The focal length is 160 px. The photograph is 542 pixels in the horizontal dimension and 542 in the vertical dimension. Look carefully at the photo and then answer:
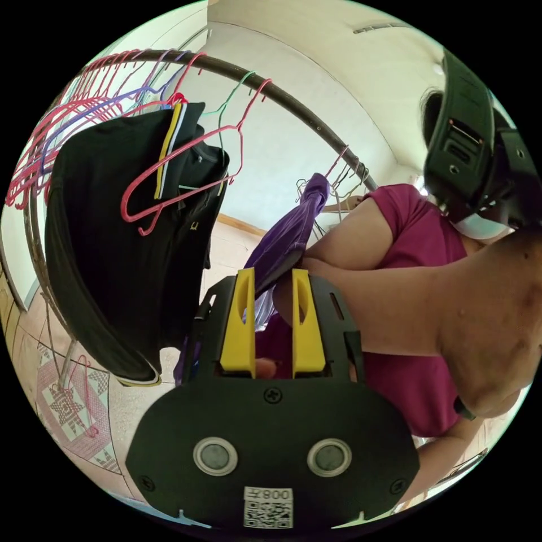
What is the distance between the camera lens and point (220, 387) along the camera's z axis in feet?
0.16

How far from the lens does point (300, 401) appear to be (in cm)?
4.6

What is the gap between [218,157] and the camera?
0.50 meters

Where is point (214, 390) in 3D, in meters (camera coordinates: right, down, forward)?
(-0.022, 0.042, 0.048)

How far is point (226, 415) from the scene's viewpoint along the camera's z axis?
0.04 meters

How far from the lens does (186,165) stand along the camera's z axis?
359mm

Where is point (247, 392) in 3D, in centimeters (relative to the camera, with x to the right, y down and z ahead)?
(-0.9, 4.2, 4.8)

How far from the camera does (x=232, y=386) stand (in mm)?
50

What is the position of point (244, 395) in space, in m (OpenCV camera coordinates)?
(-0.010, 0.043, 0.047)

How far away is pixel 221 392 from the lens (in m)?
0.05

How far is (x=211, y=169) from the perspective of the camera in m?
0.50

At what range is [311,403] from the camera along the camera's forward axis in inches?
1.76
